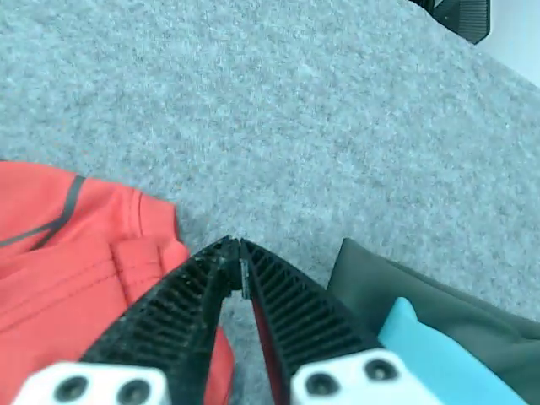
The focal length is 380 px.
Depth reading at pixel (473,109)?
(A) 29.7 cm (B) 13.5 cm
(A)
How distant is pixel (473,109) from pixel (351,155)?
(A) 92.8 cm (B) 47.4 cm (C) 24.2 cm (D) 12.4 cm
(D)
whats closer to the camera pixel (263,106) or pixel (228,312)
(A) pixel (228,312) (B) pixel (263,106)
(A)
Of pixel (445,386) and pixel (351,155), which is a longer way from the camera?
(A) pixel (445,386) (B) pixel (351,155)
(B)
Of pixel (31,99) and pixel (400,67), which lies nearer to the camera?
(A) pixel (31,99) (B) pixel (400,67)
(A)
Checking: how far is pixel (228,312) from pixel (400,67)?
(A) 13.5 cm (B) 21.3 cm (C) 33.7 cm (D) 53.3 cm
(B)
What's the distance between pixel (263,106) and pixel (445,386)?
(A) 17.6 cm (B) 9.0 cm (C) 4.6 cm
(A)
